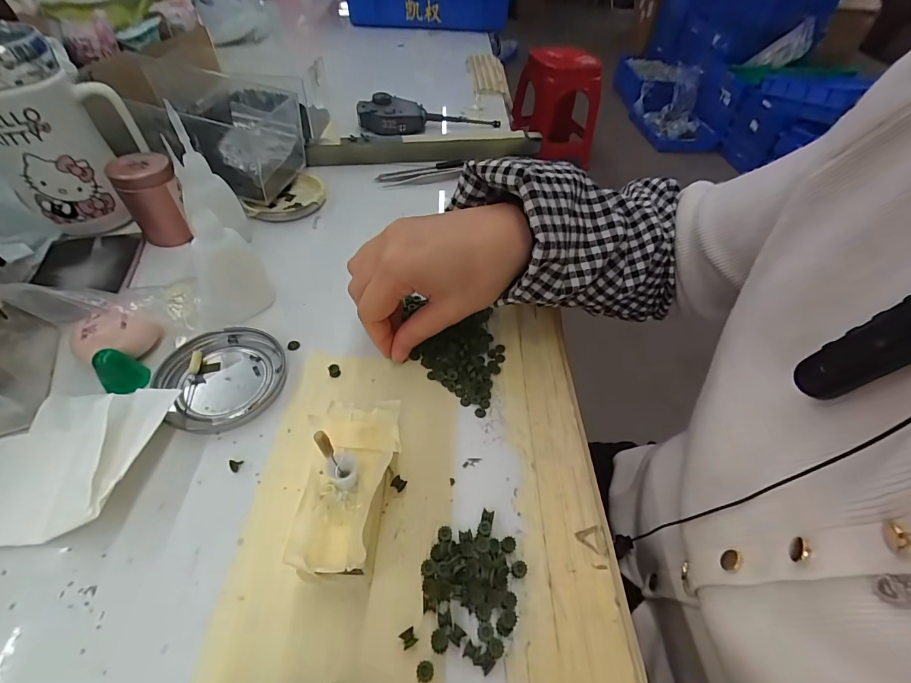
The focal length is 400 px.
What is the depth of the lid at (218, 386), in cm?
26.4
